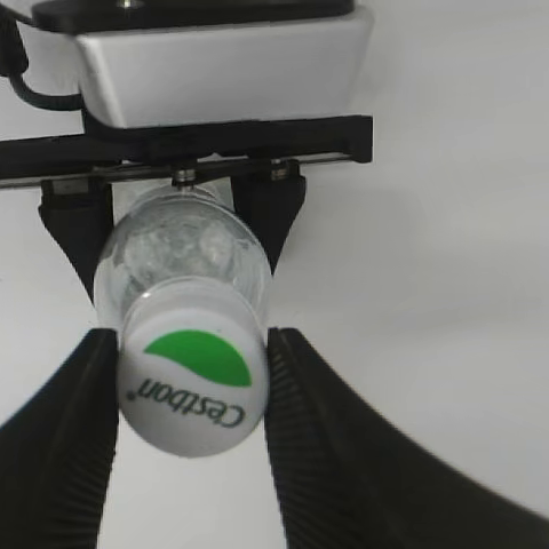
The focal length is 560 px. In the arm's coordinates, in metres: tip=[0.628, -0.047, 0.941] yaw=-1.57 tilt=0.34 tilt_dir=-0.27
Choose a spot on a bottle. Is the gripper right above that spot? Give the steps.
Bottle: at (182, 391)
Spot straight below the gripper: (194, 371)
Error right in the image ~ -0.004 m
Error up in the image ~ 0.002 m
Image right, in the arm's axes = (cos(yaw), sin(yaw)) = (cos(-1.57), sin(-1.57)) = (0.001, -1.000)
Image up, in the arm's axes = (-sin(yaw), cos(yaw)) = (1.000, 0.001)
Move = error right * image right + error up * image up = -0.004 * (0.001, -1.000) + 0.002 * (1.000, 0.001) = (0.002, 0.004) m
Target = tip + move = (0.628, -0.047) + (0.002, 0.004) = (0.630, -0.043) m
Length of the move = sqrt(0.002**2 + 0.004**2) = 0.004 m
Lined up (within 0.02 m)? 0.004 < 0.02, so yes
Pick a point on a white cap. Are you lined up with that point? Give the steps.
White cap: at (192, 368)
Spot straight below the gripper: (194, 371)
Error right in the image ~ -0.003 m
Error up in the image ~ 0.007 m
Image right, in the arm's axes = (cos(yaw), sin(yaw)) = (cos(-1.57), sin(-1.57)) = (0.001, -1.000)
Image up, in the arm's axes = (-sin(yaw), cos(yaw)) = (1.000, 0.001)
Move = error right * image right + error up * image up = -0.003 * (0.001, -1.000) + 0.007 * (1.000, 0.001) = (0.007, 0.003) m
Target = tip + move = (0.628, -0.047) + (0.007, 0.003) = (0.635, -0.044) m
Length of the move = sqrt(0.007**2 + 0.003**2) = 0.008 m
Lined up (within 0.02 m)? 0.008 < 0.02, so yes
